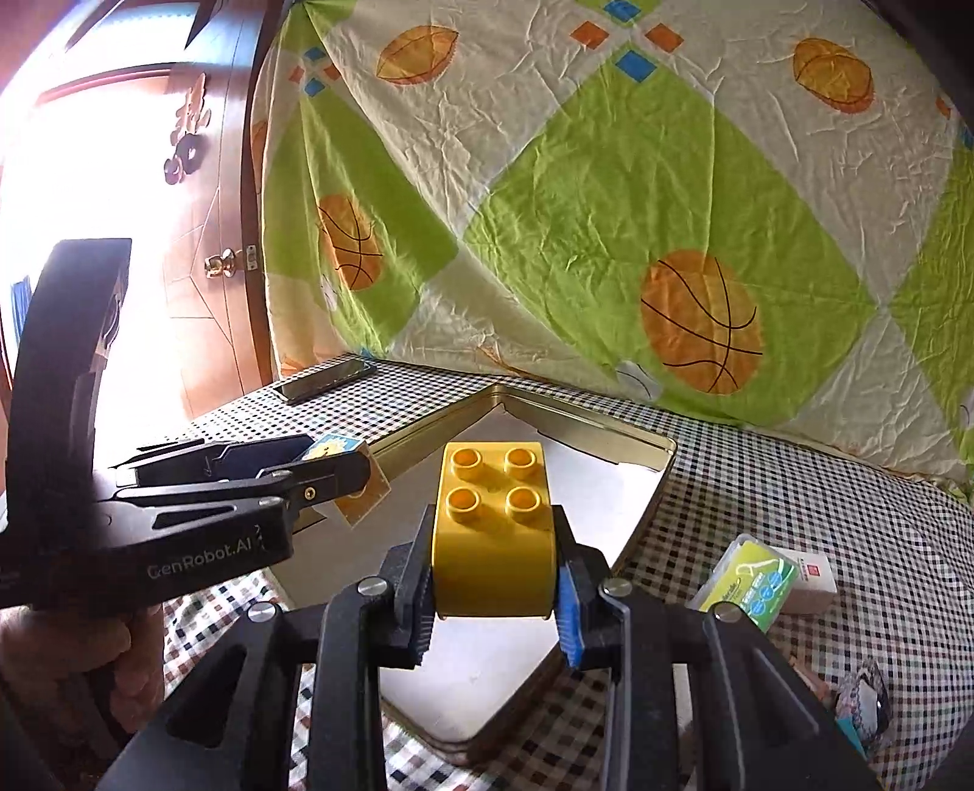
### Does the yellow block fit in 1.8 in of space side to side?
Yes.

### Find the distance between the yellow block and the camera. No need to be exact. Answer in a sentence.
The yellow block has a depth from the camera of 4 in.

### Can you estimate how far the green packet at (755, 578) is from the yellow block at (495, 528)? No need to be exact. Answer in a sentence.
The segment joining the yellow block at (495, 528) and the green packet at (755, 578) has a length of 7 in.

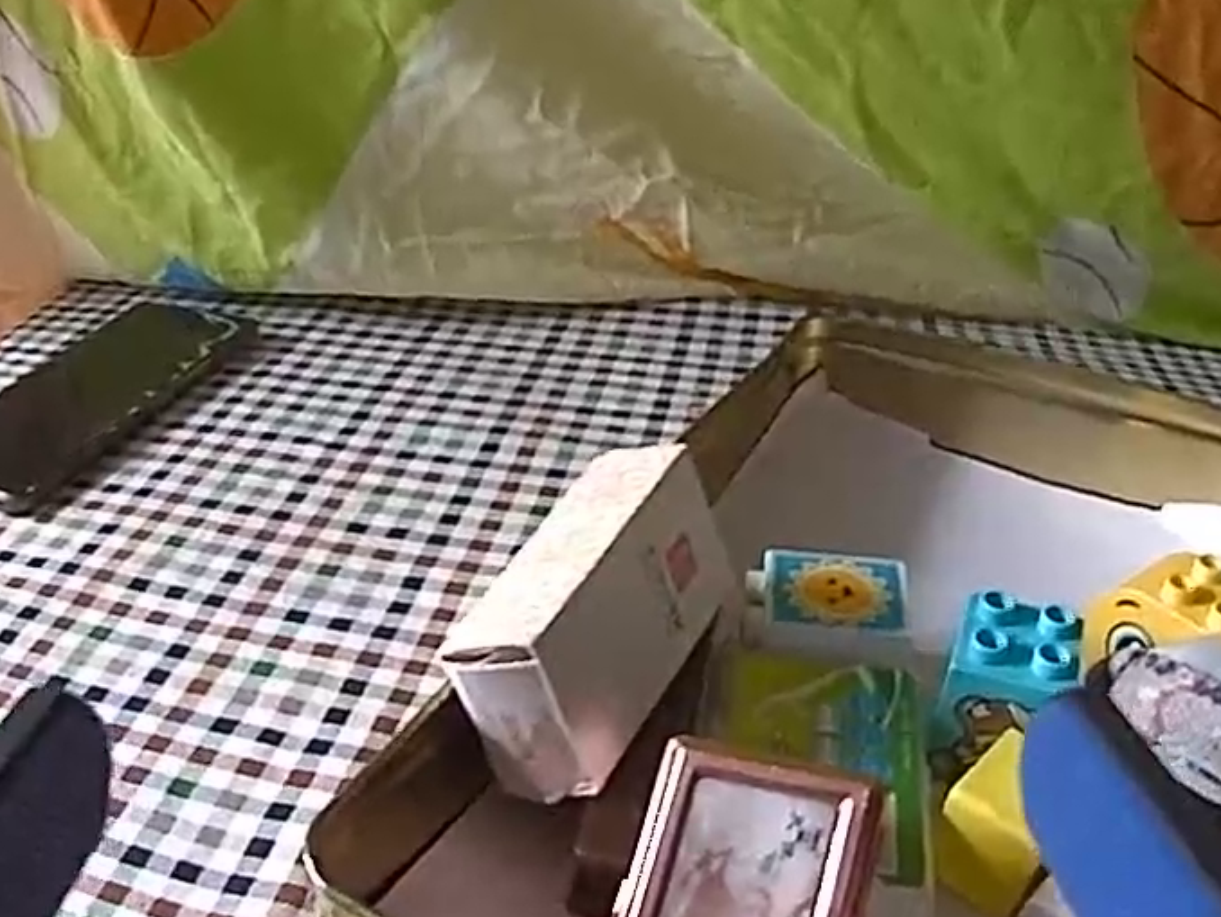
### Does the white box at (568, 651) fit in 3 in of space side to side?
Yes.

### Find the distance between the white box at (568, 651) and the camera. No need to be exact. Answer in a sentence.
The white box at (568, 651) has a depth from the camera of 8 in.

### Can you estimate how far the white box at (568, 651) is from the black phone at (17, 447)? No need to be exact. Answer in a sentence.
The segment joining the black phone at (17, 447) and the white box at (568, 651) has a length of 11 in.

